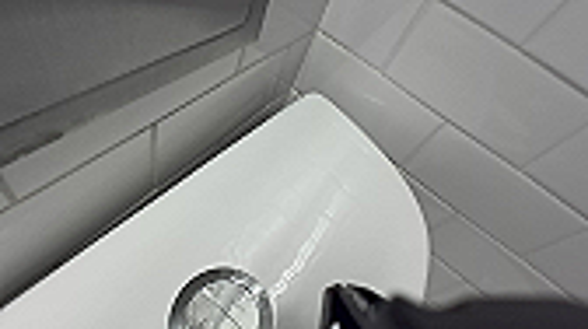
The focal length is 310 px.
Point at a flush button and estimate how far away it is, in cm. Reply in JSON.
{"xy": [222, 306], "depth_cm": 19.8}
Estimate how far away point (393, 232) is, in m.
0.278
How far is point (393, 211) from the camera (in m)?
0.293
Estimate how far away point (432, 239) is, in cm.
39.9
